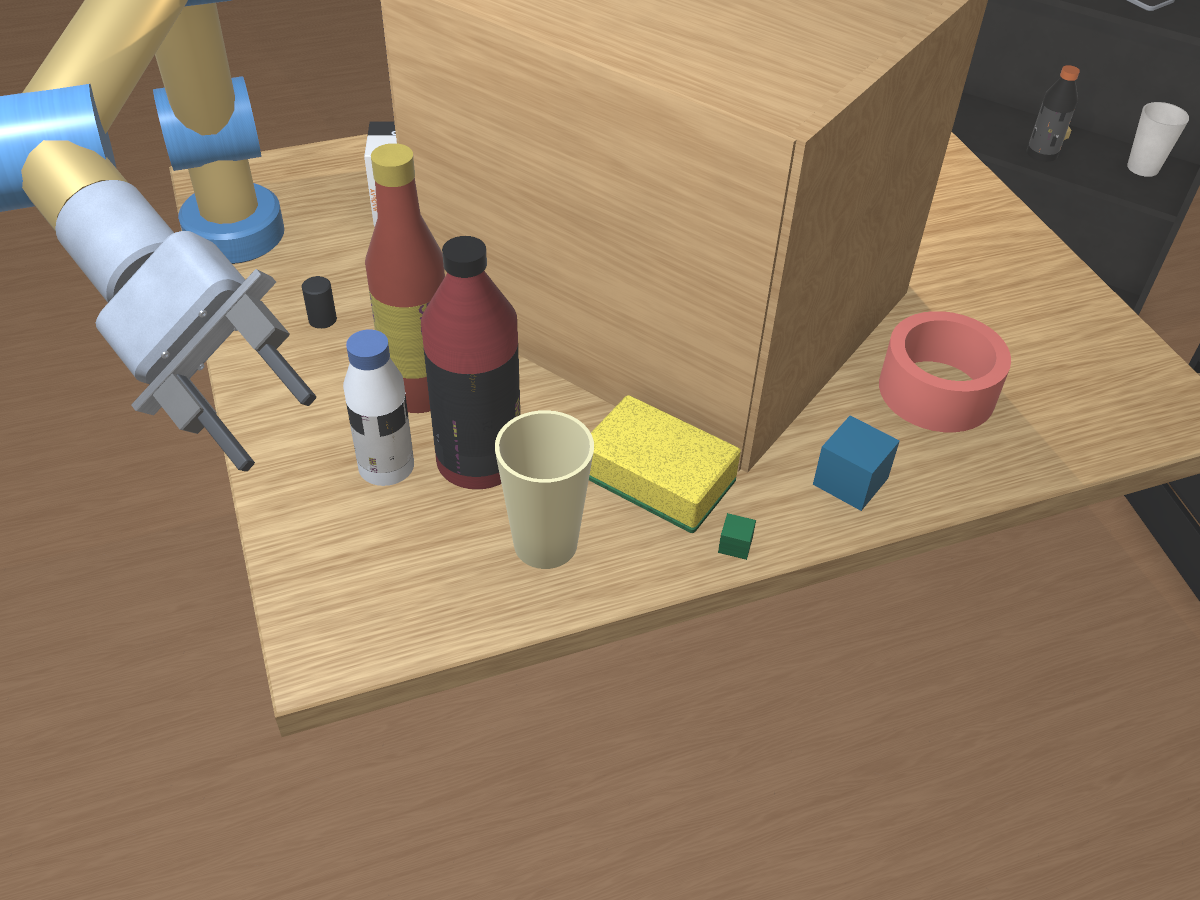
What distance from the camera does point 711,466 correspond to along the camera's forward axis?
0.903 m

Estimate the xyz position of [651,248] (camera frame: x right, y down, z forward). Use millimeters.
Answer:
(38, -147, 860)

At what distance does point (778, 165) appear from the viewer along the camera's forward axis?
74.7cm

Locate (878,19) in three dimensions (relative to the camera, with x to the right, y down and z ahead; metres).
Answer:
(0.199, -0.308, 0.842)

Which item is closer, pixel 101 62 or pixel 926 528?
pixel 101 62

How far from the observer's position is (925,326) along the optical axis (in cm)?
101.6

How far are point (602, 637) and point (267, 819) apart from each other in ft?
3.138

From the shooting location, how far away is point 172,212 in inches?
100.67

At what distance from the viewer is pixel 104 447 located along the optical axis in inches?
81.82

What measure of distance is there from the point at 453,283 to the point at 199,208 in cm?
41.6

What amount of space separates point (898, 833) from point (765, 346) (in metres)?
1.022

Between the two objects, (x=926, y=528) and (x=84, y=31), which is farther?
(x=926, y=528)

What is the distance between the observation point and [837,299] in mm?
937

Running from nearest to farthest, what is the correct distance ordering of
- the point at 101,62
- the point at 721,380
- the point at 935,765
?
1. the point at 101,62
2. the point at 721,380
3. the point at 935,765

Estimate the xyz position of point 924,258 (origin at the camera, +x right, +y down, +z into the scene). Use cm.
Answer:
(31.8, -18.8, 115.2)

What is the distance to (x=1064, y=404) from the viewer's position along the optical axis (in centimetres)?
101.6

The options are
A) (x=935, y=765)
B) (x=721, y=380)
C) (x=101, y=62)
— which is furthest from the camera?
(x=935, y=765)

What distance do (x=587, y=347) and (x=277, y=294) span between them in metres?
0.315

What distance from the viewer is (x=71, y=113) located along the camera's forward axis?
74.8cm

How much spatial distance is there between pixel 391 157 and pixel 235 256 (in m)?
0.334

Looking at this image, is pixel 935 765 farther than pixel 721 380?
Yes

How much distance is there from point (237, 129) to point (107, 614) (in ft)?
3.503

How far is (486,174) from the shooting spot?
0.923 metres
